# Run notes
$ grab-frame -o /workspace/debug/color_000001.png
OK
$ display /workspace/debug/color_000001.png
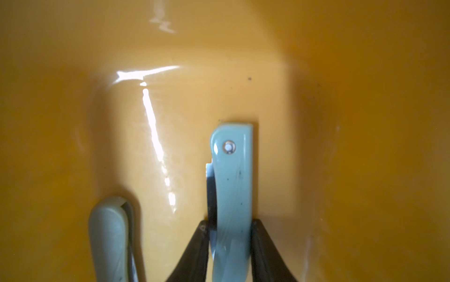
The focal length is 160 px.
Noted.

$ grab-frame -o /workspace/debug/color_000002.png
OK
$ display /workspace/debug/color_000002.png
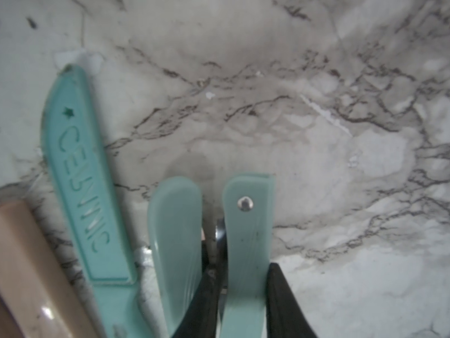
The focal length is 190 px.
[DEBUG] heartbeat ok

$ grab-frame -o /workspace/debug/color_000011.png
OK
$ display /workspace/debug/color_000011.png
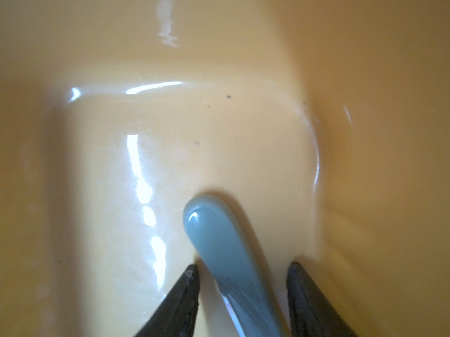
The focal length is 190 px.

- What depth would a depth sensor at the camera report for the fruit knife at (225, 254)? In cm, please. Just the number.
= 9.1
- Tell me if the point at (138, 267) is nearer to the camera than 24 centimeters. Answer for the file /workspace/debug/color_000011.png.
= yep
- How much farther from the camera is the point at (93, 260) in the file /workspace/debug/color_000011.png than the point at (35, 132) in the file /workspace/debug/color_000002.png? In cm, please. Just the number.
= 2.2
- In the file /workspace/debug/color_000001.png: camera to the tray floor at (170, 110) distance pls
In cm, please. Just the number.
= 8.4
